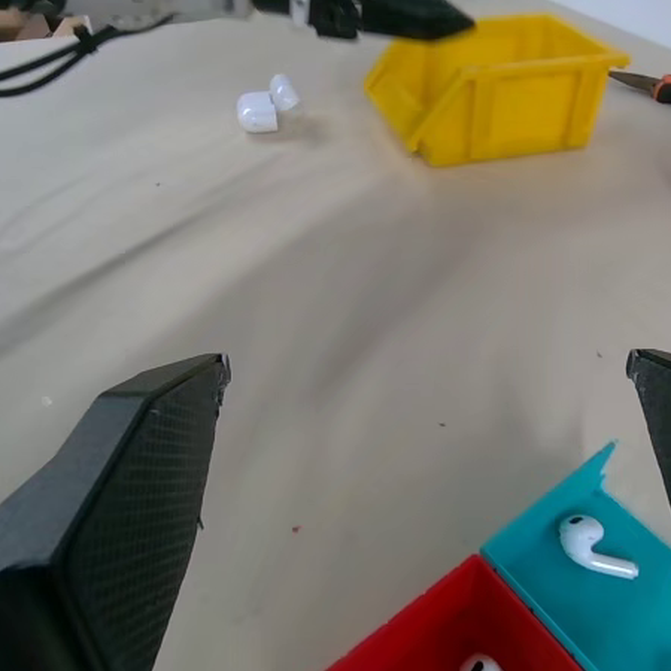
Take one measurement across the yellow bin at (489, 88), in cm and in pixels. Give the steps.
Physical size ≈ 19.2 cm
Endpoints: (375, 104), (608, 72)
Size in the image = √((608 − 375)² + (104 − 72)²) = 235 px
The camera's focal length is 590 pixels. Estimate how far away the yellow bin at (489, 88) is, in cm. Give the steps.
Depth = focal length × physical size / size in the image = 590 × 19.2 / 235 = 48.2 cm
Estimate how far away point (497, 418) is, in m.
0.28
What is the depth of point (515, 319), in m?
0.34
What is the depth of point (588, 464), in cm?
22.1
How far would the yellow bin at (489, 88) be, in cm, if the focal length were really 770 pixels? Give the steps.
Depth = focal length × physical size / size in the image = 770 × 19.2 / 235 = 62.9 cm
